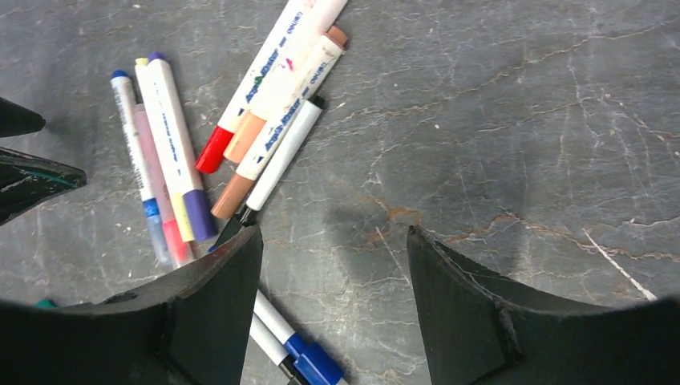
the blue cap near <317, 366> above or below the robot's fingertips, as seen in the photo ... below
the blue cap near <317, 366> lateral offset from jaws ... left 0.4in
